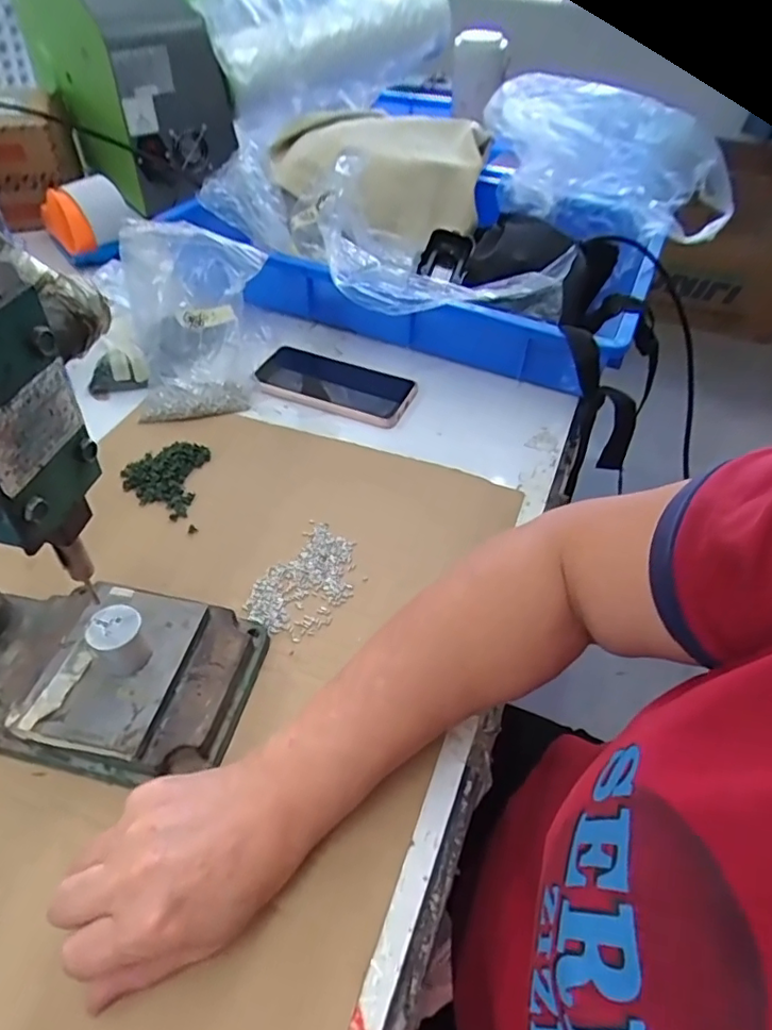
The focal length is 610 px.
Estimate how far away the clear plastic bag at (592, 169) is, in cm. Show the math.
Edge pixels: (491, 136), (728, 173)
Physical span ≈ 29.4 cm
Apparent span = sqrt((728 - 491)^2 + (173 - 136)^2) = 240 px
Distance = focal length * physical span / apparent span = 610 * 29.4 / 240 = 74.7 cm
